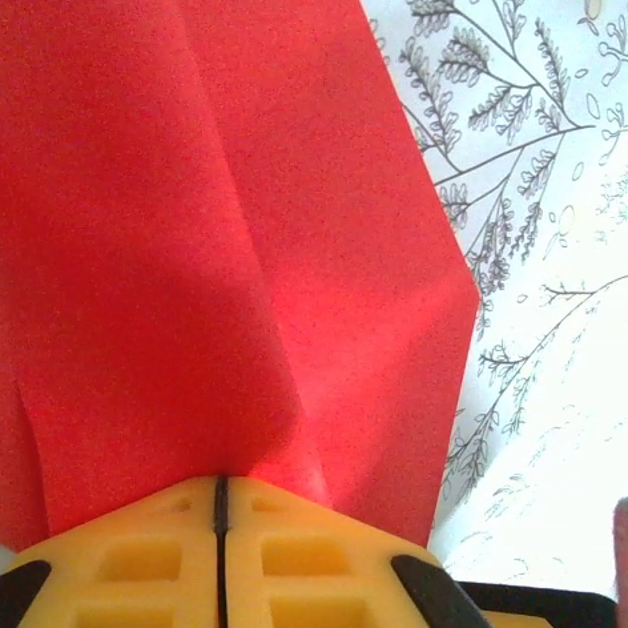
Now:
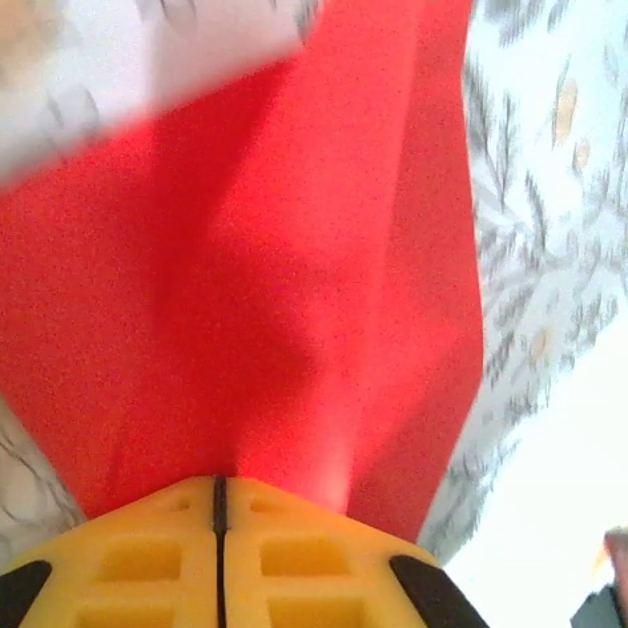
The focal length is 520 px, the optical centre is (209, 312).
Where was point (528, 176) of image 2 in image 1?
[539, 27]
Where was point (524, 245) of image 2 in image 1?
[541, 106]
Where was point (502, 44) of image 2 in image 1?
out of view
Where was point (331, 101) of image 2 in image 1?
out of view
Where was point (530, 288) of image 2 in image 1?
[553, 154]
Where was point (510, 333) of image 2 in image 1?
[537, 204]
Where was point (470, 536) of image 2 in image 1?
[521, 428]
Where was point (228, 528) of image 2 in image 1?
on the gripper
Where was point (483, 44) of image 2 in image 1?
out of view
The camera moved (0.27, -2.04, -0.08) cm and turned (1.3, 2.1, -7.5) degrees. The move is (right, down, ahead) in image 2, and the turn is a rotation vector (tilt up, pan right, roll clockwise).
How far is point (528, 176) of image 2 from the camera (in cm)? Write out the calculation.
Same point in image 1: (539, 27)
Lens distortion: small
Corrected for the turn = (539, 27) rotated by (-1.3, -2.1, 7.5) degrees = (542, 91)
Shift in y = 91 - 176 = -85 px
Pixels from centre = 91 - 312 = -221 px
Depth = (focal length · move down - pixels from centre · move ahead) / shift = (520 · (-2.04) - (-221) · (-0.08)) / (-85) = (-1060.8 - 17.68) / (-85) = -1078.48 / (-85) = 12.7 cm
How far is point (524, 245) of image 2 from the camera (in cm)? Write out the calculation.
Same point in image 1: (541, 106)
Lens distortion: small
Corrected for the turn = (541, 106) rotated by (-1.3, -2.1, 7.5) degrees = (535, 166)
Shift in y = 166 - 245 = -79 px
Pixels from centre = 166 - 312 = -146 px
Depth = (focal length · move down - pixels from centre · move ahead) / shift = (520 · (-2.04) - (-146) · (-0.08)) / (-79) = (-1060.8 - 11.68) / (-79) = -1072.48 / (-79) = 13.6 cm
